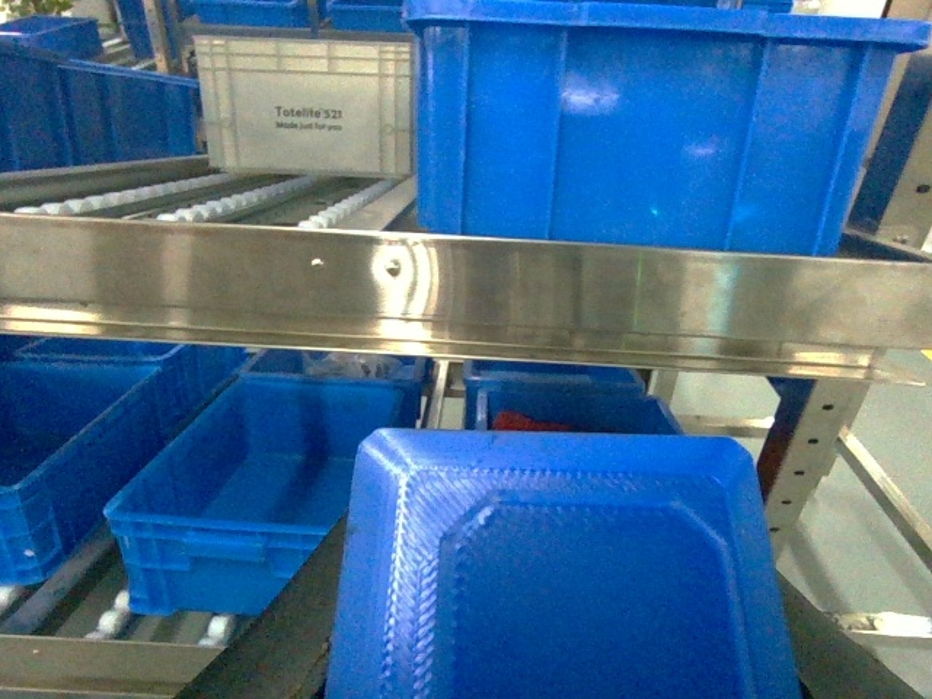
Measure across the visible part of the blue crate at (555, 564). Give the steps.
True span ≈ 4.8 cm
Opposite edges: (344, 564), (772, 564)
Apparent span = 772 − 344 = 428 px
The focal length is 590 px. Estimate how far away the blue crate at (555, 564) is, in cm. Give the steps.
Distance from the camera = focal length × true span ÷ apparent span = 590 × 4.8 ÷ 428 = 6.6 cm
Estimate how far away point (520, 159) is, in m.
0.422
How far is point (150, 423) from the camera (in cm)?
109.8
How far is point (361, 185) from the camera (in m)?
1.095
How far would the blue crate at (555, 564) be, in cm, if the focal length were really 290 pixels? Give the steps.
Distance from the camera = focal length × true span ÷ apparent span = 290 × 4.8 ÷ 428 = 3.3 cm
